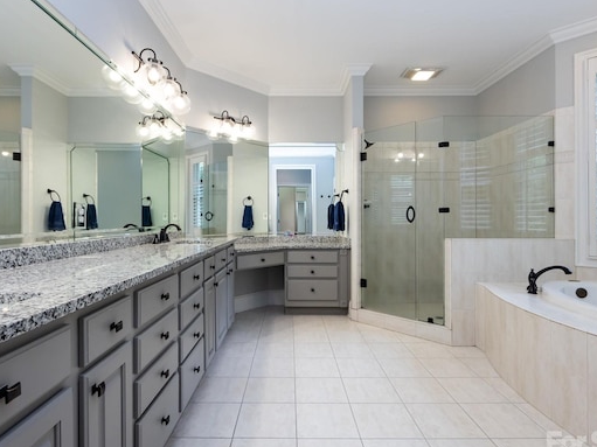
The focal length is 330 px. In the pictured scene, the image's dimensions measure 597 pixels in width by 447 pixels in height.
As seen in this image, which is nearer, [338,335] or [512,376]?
[512,376]

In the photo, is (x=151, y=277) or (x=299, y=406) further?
(x=299, y=406)

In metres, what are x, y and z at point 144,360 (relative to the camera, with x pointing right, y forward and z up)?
(-0.55, 1.17, -0.49)

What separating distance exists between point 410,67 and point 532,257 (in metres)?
2.09

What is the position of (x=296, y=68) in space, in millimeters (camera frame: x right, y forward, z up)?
(-27, 3276, 1551)

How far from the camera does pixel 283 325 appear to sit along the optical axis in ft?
10.5

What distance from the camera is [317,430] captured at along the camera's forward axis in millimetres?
1645

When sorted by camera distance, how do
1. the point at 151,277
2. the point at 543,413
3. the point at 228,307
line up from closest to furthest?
1. the point at 151,277
2. the point at 543,413
3. the point at 228,307

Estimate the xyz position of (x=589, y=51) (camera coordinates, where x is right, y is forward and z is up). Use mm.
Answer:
(2239, 2567, 1324)

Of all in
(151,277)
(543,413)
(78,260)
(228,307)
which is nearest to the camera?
(151,277)

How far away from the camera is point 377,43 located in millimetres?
2889

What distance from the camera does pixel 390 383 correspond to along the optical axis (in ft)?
6.93

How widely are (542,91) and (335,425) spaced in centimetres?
313

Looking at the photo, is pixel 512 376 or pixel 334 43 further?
pixel 334 43

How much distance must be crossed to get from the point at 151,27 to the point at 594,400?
3.39 m

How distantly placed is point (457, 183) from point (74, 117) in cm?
302

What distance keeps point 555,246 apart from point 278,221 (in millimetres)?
2543

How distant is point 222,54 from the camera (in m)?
3.00

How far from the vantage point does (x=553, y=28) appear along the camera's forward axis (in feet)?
8.68

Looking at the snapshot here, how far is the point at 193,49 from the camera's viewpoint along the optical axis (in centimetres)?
292

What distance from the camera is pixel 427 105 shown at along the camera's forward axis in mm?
3873

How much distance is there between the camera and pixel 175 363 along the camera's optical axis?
4.89ft

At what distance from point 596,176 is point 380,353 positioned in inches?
83.5
